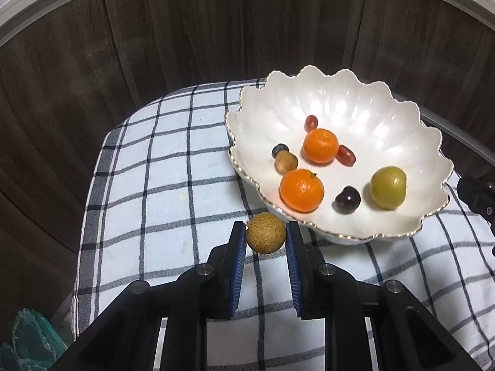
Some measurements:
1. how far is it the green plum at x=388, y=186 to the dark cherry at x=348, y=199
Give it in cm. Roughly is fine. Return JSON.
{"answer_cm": 5}
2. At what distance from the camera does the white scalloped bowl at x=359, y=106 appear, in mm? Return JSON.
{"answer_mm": 329}
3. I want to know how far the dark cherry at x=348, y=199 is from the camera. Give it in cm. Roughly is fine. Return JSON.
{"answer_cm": 22}
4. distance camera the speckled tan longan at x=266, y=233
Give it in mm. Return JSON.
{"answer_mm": 111}
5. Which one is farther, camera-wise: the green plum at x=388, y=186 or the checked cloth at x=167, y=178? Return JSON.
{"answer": "checked cloth"}
